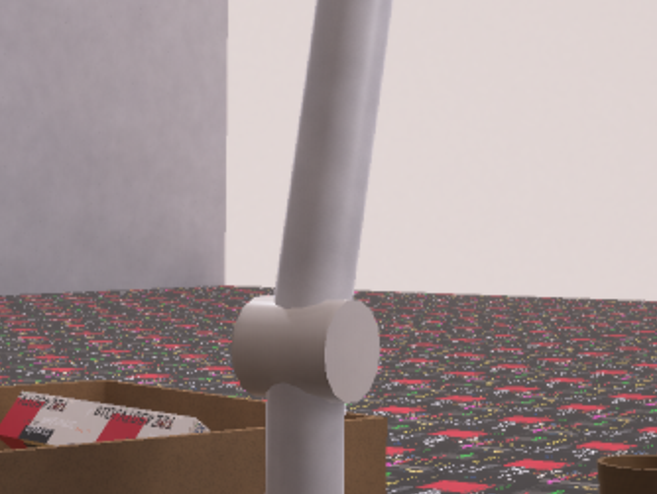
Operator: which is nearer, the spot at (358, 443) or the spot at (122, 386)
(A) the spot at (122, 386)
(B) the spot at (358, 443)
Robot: (B)
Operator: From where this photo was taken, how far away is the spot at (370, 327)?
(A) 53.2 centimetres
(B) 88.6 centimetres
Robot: (B)
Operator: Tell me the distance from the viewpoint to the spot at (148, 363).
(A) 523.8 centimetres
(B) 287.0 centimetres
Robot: (B)
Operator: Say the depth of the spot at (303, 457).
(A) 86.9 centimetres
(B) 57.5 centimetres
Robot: (A)
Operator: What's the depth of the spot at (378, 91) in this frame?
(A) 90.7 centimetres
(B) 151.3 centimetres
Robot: (A)
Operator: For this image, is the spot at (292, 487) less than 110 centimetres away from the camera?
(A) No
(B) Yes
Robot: (B)
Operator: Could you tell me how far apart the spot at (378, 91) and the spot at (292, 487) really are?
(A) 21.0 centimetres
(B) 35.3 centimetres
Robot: (A)
